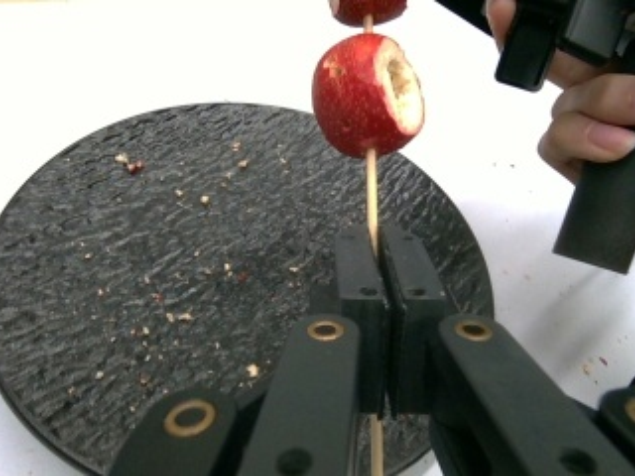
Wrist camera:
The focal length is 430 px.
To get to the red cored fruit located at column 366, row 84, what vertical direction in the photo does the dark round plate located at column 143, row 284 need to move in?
Up
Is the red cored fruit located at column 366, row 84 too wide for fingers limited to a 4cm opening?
Nope
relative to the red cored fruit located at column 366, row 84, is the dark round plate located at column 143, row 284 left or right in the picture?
Left
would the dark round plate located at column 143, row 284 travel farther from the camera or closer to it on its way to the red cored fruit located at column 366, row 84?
Closer
